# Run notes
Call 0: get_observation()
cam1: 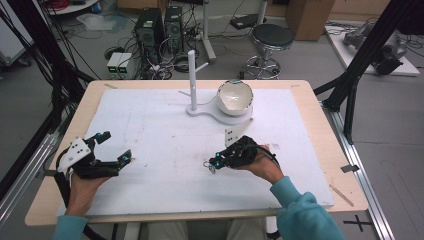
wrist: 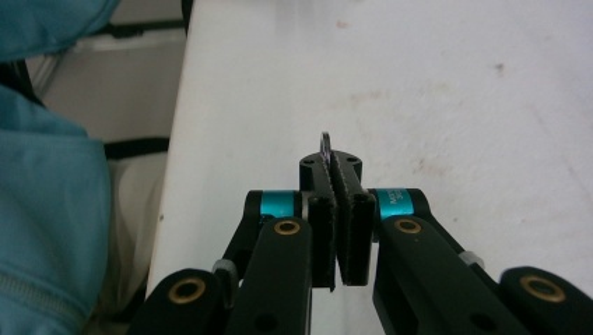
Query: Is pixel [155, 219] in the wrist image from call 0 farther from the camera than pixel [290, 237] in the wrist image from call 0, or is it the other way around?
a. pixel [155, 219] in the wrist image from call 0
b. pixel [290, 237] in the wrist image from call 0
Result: a
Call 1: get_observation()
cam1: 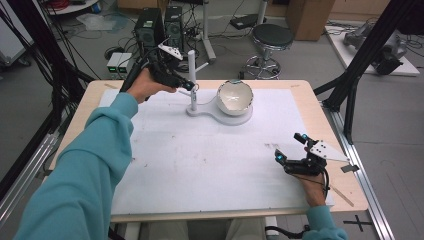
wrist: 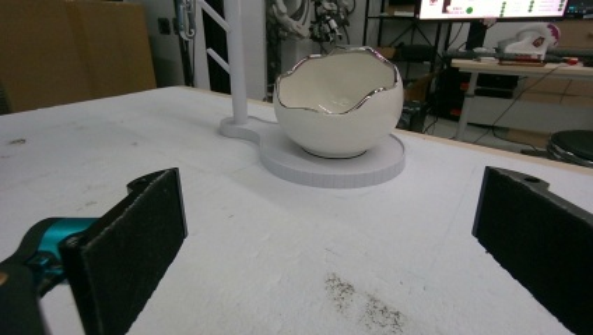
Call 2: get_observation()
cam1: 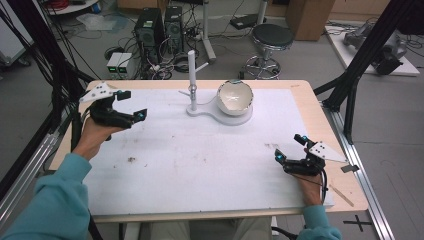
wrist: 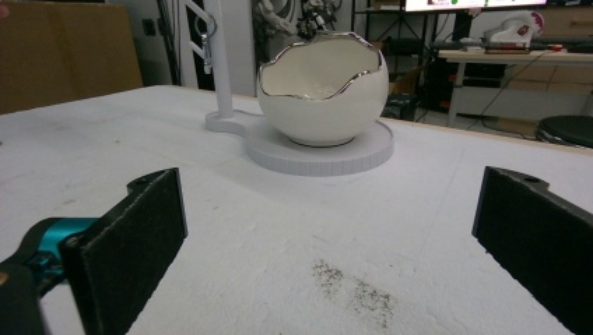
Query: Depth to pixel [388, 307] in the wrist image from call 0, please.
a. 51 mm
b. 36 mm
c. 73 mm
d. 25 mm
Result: c
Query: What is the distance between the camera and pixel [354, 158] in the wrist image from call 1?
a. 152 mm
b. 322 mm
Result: b
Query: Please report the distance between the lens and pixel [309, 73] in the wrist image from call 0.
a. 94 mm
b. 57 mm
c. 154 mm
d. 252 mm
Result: d
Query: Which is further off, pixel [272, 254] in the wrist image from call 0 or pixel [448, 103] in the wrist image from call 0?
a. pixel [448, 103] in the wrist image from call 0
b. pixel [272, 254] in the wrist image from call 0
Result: a
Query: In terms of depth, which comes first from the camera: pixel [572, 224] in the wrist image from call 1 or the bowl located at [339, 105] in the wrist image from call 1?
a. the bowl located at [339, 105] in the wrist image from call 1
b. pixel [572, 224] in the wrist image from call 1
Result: b
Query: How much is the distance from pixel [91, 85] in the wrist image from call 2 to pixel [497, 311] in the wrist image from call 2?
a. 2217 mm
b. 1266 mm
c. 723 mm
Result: a
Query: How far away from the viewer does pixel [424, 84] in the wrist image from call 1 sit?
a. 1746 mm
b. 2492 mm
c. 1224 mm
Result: b
